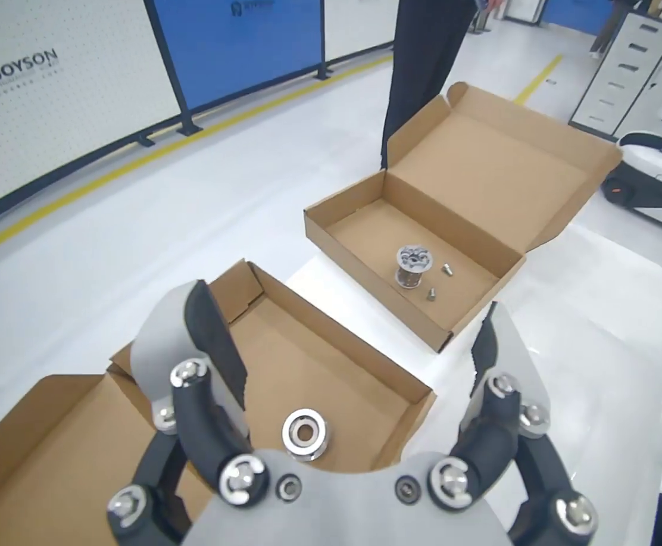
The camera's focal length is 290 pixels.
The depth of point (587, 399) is 36.4 centimeters.
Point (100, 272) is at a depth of 124.5 centimeters.
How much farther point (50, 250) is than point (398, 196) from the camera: 70.9 centimeters.
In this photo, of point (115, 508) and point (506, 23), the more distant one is point (506, 23).
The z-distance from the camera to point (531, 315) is 45.1 centimeters.
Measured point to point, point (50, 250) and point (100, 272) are 32.9 centimeters apart.
